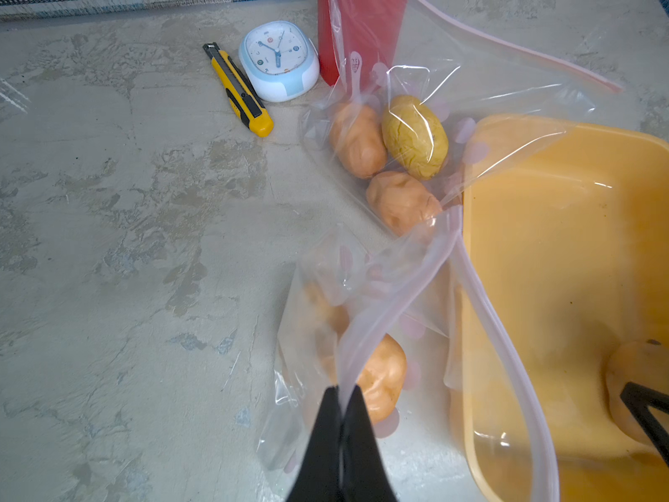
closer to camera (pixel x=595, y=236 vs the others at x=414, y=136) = The others at x=414, y=136
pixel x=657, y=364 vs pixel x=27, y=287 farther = Pixel x=27, y=287
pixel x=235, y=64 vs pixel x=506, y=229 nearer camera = Pixel x=506, y=229
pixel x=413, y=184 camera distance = 29.1 cm
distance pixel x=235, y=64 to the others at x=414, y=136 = 29.4 cm
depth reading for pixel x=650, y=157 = 30.5 cm
